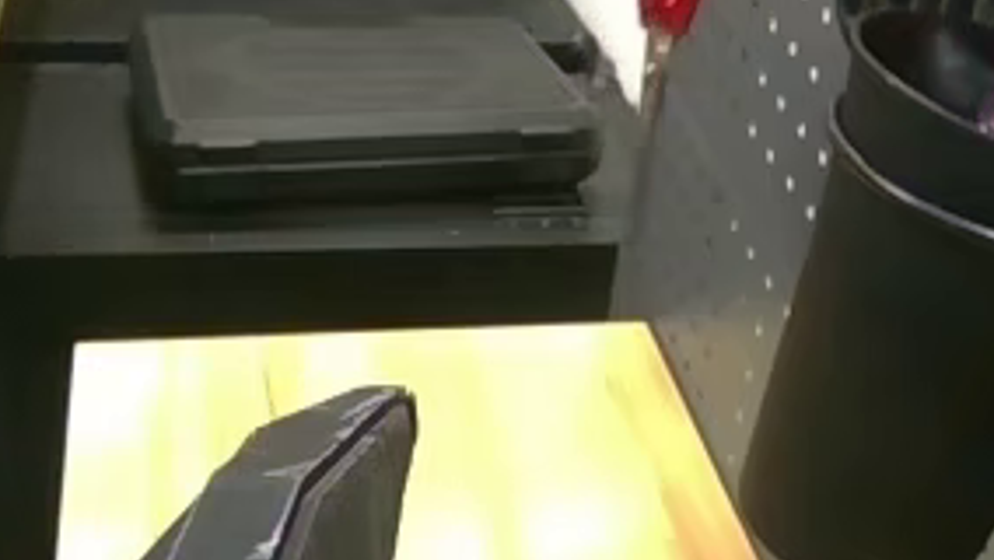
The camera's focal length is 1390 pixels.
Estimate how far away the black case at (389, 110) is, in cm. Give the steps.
Actual size: about 33.8 cm
Endpoints: (134, 110), (589, 110)
Size in the image = 589 - 134 = 455 px
Depth = focal length * actual size / size in the image = 1390 * 33.8 / 455 = 103.3 cm
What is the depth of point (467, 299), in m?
1.046
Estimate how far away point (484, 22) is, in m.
1.226
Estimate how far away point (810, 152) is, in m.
0.557
